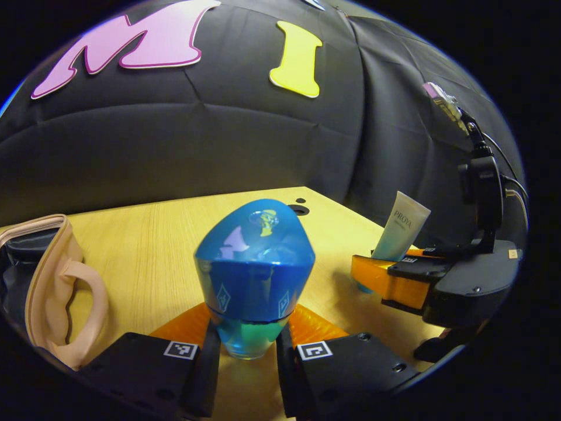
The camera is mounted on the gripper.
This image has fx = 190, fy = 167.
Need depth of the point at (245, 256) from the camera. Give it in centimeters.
6.3 cm.
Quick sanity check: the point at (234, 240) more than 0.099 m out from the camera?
Nope.
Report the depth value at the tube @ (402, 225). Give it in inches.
6.3 in.
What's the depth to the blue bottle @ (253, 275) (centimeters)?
6.1 cm.
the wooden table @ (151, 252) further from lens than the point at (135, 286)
Yep.
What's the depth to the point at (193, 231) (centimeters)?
29.7 cm.
